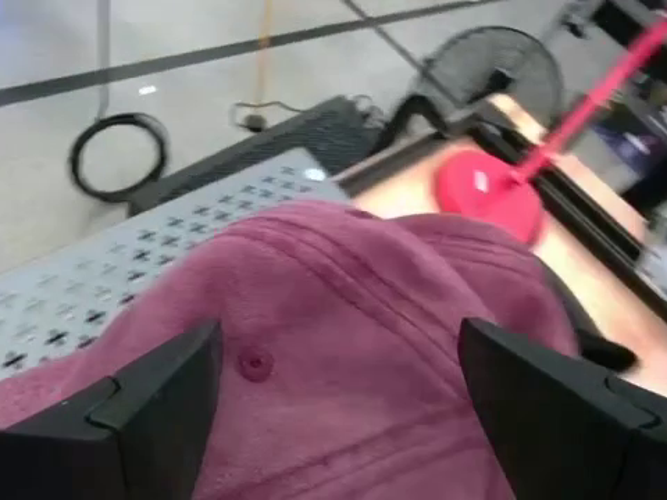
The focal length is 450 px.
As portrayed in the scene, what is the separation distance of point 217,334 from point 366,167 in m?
0.42

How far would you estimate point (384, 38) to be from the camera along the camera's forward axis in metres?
2.67

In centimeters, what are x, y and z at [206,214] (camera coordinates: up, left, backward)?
(1.8, 6.5, -22.4)

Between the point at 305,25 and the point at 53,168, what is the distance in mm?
1612

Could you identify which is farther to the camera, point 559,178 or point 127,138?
point 127,138

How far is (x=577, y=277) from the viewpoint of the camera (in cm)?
57.1

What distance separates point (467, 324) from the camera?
107 mm

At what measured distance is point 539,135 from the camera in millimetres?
731

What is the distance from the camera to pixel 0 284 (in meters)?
0.17

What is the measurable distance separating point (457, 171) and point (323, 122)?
0.52m

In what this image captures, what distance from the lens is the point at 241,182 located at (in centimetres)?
24.5

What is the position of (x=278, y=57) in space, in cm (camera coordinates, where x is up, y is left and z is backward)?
(91.8, 26.5, -213.6)

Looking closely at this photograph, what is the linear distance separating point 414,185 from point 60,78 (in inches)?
58.56

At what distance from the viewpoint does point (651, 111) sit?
273.0 cm

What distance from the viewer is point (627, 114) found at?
2816 mm

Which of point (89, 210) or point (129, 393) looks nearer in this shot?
point (129, 393)

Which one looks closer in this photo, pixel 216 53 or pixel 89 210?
pixel 89 210
